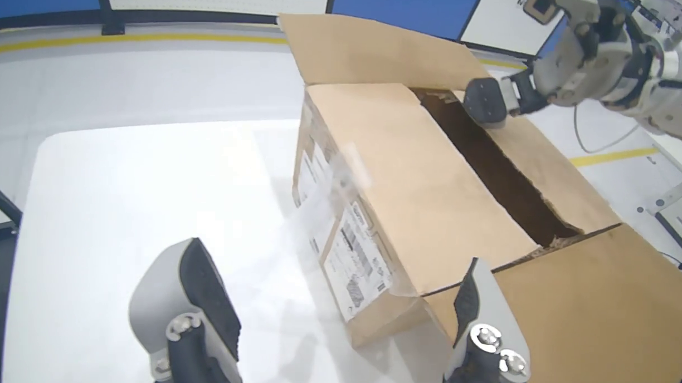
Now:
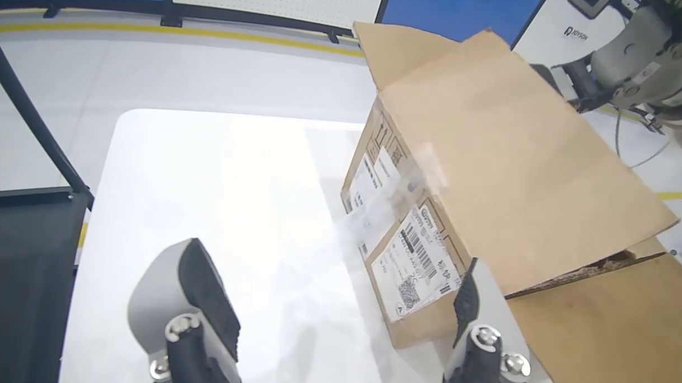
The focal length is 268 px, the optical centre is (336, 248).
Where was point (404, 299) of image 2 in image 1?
[352, 298]
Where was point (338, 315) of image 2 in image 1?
[293, 321]
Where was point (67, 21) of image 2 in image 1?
[4, 43]
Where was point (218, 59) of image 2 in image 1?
[167, 63]
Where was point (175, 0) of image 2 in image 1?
[113, 7]
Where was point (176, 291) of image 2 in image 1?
on the gripper
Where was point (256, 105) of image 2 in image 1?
[212, 107]
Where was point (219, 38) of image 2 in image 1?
[165, 41]
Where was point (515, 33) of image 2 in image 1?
[468, 7]
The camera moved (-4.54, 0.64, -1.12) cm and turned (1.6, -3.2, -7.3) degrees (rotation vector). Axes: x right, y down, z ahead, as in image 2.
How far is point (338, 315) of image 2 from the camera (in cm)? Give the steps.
Same point in image 1: (293, 321)
Lens distortion: small
With the camera's turn undone = (293, 321) rotated by (-1.6, 3.2, 7.3) degrees = (299, 323)
Disparity in x = 299 - 338 = -39 px
Pixels from centre = 299 - 336 = -37 px
Depth = (focal length * move right - pixels from centre * move ahead) / disparity = (268 * (-4.54) - (-37) * (-1.12)) / (-39) = (-1216.72 - 41.44) / (-39) = -1258.16 / (-39) = 32.3 cm
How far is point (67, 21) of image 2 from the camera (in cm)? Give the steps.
Same point in image 1: (4, 43)
Lens distortion: too large to triangulate
Estimated depth ≈ 155.9 cm
